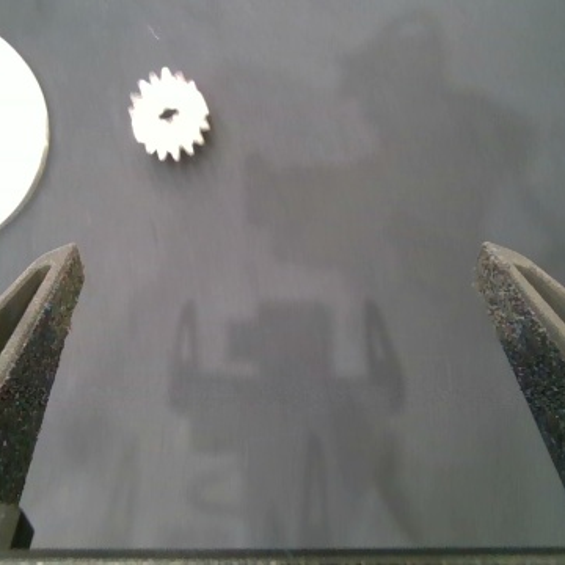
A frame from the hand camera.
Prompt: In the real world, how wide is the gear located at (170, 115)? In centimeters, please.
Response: Roughly 4.3 cm.

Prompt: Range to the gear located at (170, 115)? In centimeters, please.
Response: Roughly 28.5 cm.

